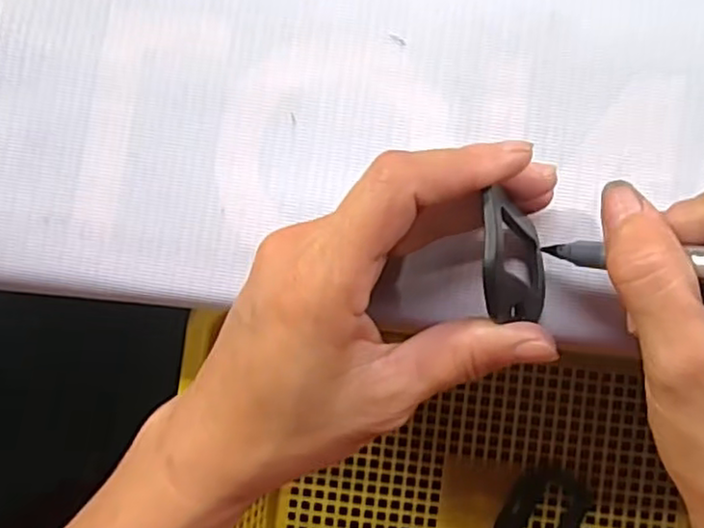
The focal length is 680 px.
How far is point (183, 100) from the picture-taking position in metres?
0.260

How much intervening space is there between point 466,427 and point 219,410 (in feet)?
0.760

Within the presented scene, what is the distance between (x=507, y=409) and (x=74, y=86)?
0.939 feet

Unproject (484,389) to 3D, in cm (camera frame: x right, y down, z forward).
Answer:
(8.0, 7.5, 40.6)

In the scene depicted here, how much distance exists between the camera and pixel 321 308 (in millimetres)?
188

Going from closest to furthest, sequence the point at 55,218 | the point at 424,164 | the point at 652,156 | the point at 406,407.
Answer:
1. the point at 424,164
2. the point at 406,407
3. the point at 652,156
4. the point at 55,218

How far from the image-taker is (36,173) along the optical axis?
0.266m

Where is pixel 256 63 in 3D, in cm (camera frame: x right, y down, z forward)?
(-3.5, -7.6, 25.8)

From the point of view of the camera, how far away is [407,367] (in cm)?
20.5

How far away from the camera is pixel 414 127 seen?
0.250 m

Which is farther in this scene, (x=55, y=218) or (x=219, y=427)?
(x=55, y=218)

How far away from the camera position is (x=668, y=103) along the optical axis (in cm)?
23.9

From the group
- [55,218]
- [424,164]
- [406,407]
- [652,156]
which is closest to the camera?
[424,164]

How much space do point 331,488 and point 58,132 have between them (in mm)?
262

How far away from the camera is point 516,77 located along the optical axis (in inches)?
9.70

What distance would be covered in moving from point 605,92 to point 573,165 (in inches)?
1.18

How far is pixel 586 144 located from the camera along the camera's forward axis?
0.242 m

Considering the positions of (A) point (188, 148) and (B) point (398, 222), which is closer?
(B) point (398, 222)

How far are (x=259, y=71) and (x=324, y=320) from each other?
0.375 ft

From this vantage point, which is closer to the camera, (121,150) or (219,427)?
(219,427)

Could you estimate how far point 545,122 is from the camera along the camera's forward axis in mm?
244

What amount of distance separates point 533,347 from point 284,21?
0.152 meters

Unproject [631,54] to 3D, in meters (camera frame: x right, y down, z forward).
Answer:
(0.104, -0.078, 0.241)
